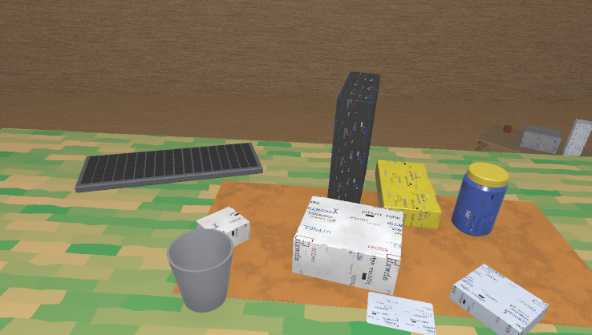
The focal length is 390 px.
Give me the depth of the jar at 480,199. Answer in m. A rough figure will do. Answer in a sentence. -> As far as I can tell, the jar at 480,199 is 0.62 metres from the camera.
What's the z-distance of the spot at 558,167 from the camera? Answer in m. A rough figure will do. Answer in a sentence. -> The camera sees the spot at 558,167 at a depth of 0.90 metres.
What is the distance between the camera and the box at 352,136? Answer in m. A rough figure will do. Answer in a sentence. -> The estimated depth of the box at 352,136 from the camera is 0.64 metres.
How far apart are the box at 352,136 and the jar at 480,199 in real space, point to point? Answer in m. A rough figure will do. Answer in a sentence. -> The distance from the box at 352,136 to the jar at 480,199 is 0.23 metres.
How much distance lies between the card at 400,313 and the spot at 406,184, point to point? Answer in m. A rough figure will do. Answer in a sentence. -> The real-world distance between the card at 400,313 and the spot at 406,184 is approximately 0.28 metres.
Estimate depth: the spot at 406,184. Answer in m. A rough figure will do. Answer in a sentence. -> In this image, the depth of the spot at 406,184 is roughly 0.73 metres.
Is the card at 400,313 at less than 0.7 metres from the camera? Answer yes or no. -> yes
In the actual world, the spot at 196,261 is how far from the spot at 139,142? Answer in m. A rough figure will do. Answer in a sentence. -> distance from the spot at 196,261 to the spot at 139,142 is roughly 0.50 metres
